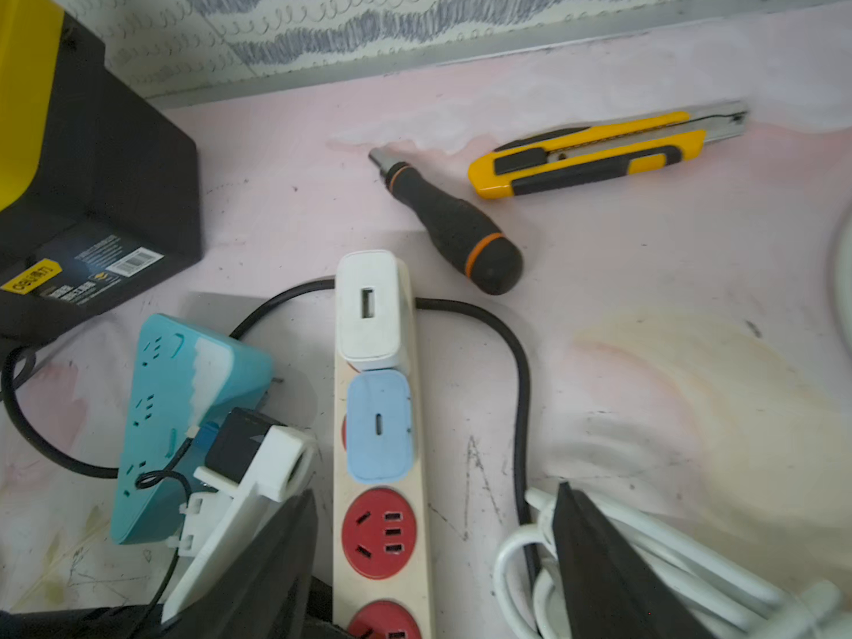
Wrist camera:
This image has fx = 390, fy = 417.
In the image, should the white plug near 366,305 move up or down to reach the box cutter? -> up
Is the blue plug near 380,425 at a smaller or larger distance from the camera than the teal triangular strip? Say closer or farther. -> closer
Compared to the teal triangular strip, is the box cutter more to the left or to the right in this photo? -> right
